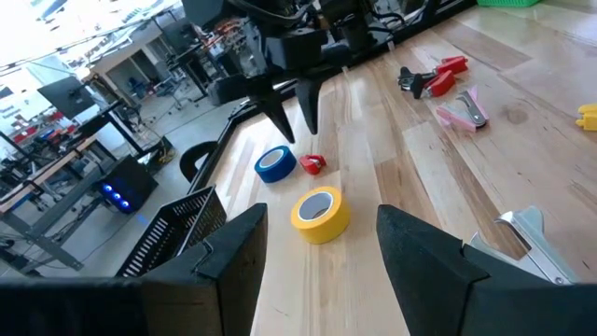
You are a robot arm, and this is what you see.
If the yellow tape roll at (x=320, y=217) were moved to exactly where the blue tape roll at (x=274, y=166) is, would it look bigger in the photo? No.
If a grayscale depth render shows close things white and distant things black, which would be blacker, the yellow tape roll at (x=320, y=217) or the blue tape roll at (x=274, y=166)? The blue tape roll.
